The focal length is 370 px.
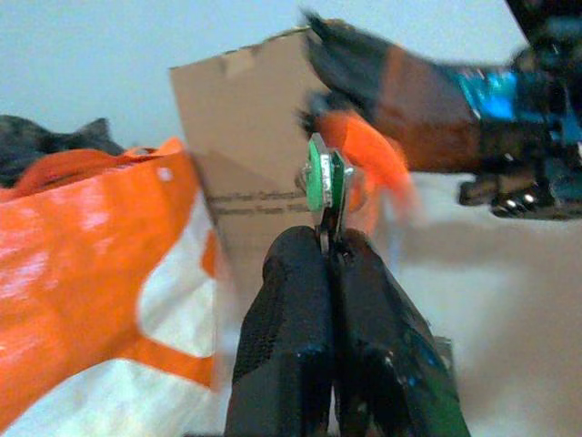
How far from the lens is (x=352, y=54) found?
11.3 cm

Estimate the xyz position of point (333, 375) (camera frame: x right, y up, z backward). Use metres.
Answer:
(0.007, -0.026, -0.063)

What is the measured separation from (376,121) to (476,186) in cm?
5.6

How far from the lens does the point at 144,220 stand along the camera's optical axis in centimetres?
28.6

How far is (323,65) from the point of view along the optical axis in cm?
11.6

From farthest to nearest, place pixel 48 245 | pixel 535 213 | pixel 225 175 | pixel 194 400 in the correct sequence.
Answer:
pixel 225 175 > pixel 194 400 > pixel 48 245 > pixel 535 213

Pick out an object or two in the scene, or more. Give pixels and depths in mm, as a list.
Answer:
- keys (325, 182): 88 mm

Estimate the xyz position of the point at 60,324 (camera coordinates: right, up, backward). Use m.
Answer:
(-0.145, -0.065, -0.229)

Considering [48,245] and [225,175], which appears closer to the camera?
[48,245]

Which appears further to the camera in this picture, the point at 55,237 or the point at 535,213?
the point at 55,237

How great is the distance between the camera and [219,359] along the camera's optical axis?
1.147ft

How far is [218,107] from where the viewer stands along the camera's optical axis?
37.1cm

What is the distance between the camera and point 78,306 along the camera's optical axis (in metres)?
0.239

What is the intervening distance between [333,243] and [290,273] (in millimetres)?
19

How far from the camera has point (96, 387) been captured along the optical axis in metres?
0.246

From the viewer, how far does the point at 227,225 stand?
415 mm

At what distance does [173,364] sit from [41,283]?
12.3cm

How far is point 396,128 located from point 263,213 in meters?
0.292
